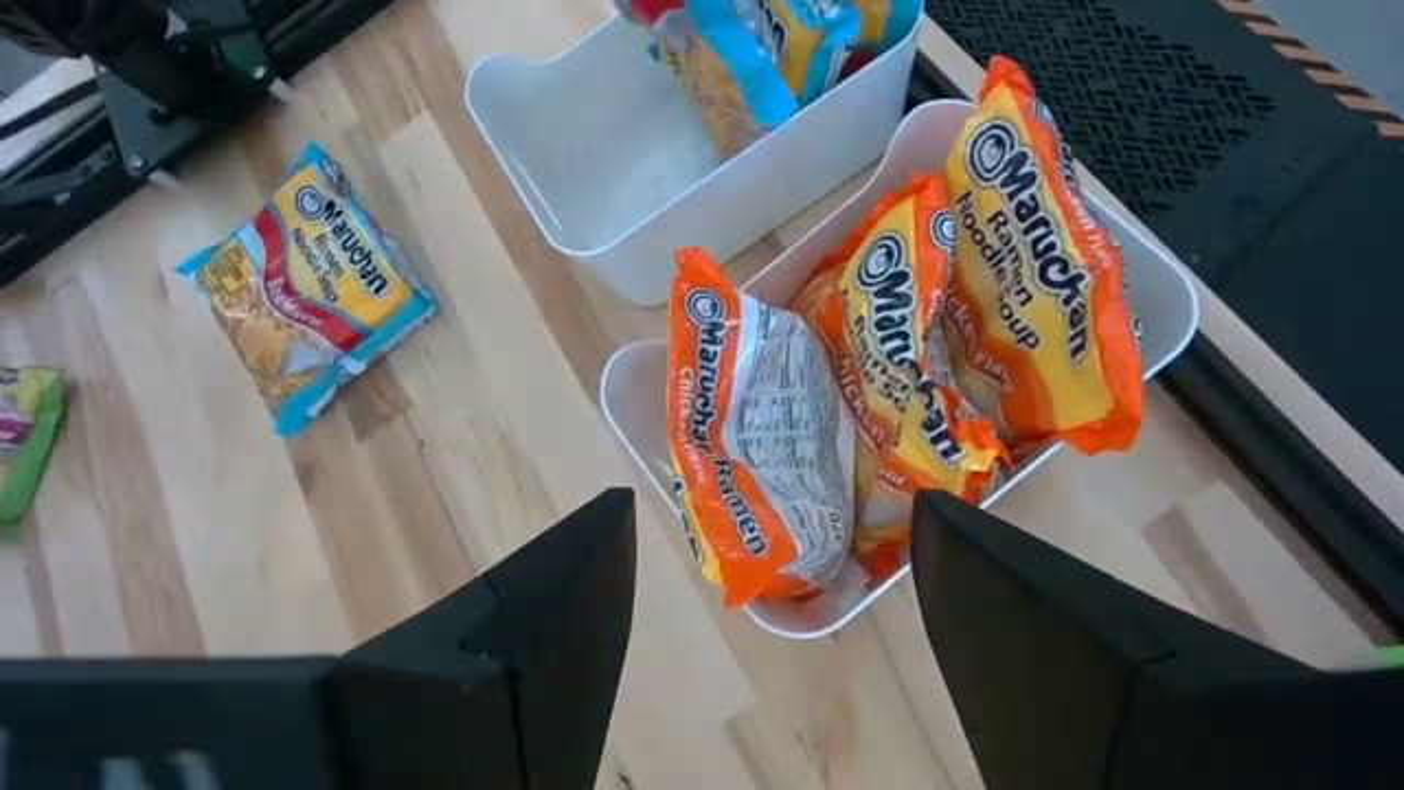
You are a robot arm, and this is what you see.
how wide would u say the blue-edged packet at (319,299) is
Around 10.9cm
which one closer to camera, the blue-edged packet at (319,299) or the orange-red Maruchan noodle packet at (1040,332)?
The orange-red Maruchan noodle packet
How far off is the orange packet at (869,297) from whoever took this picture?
Around 25.8cm
